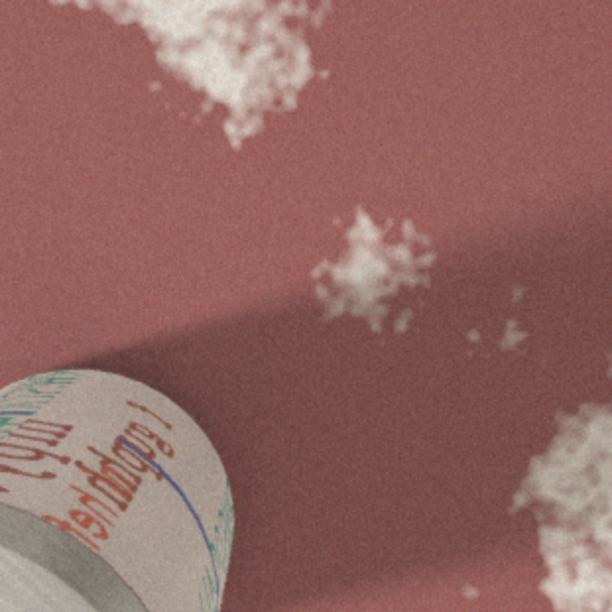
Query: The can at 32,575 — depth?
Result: It's about 0.133 m away.
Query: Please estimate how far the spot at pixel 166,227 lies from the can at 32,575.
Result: Estimated: 0.119 m.
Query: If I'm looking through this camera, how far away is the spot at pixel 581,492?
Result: 0.245 m or so.
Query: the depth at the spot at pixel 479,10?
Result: 0.233 m from the camera.
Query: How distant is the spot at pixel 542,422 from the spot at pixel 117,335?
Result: Just about 0.105 m.
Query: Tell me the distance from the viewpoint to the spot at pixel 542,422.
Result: I'd estimate 0.243 m.
